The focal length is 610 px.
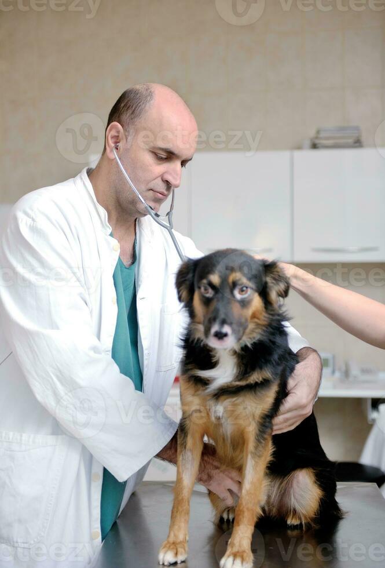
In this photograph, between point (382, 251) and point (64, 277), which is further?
point (382, 251)

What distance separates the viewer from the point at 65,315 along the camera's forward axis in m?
1.27

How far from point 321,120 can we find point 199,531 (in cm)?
318

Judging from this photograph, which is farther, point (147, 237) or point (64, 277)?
point (147, 237)

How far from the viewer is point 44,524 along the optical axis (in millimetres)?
1344

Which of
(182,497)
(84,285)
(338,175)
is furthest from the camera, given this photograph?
(338,175)

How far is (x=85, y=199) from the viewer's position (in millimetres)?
1528

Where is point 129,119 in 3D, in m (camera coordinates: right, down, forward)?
(-0.16, -0.42, 1.54)

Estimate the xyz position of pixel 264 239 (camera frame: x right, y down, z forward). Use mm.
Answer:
(429, -262, 3596)

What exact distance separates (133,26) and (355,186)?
183cm

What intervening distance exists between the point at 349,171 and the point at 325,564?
2753 millimetres

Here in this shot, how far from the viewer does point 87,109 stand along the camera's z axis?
13.4 ft

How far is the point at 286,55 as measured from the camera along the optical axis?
3934 millimetres

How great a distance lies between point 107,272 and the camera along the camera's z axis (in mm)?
1455

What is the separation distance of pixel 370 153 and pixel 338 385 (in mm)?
1365

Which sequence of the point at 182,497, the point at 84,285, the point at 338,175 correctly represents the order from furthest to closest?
the point at 338,175
the point at 84,285
the point at 182,497

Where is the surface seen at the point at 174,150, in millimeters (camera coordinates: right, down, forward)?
(-43, -321, 1465)

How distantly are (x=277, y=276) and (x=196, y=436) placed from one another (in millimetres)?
368

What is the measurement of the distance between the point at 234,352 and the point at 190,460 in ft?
0.78

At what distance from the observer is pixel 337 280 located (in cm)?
393

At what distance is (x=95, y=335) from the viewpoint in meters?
1.35

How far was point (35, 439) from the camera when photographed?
4.42 ft

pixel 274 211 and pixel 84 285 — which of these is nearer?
pixel 84 285
